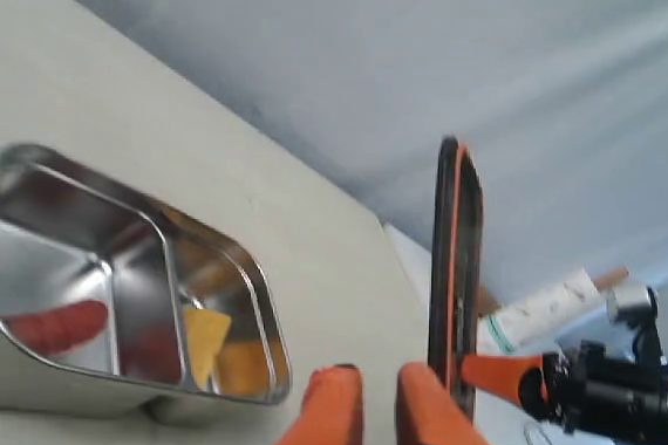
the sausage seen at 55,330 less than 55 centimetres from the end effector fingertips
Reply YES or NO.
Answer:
YES
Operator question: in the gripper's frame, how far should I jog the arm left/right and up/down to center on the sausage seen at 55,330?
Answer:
18.2 centimetres left / 8.5 centimetres down
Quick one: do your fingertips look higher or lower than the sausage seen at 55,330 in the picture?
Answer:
lower
